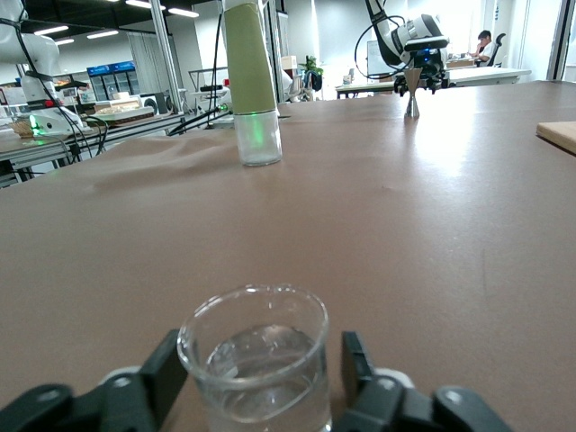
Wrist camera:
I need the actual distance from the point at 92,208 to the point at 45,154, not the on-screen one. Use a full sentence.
As the crow flies, the point at 92,208 to the point at 45,154 is 113.0 centimetres.
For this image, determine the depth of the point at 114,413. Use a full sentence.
The depth at the point at 114,413 is 9.4 centimetres.
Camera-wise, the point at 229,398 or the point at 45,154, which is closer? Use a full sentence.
Between the point at 229,398 and the point at 45,154, the one that comes first in depth is the point at 229,398.
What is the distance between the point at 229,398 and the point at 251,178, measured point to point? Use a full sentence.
The straight-line distance between the point at 229,398 and the point at 251,178 is 40.6 centimetres.
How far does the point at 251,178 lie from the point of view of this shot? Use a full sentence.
From the lens, the point at 251,178 is about 50.2 centimetres away.
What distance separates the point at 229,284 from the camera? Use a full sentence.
The point at 229,284 has a depth from the camera of 24.5 centimetres.
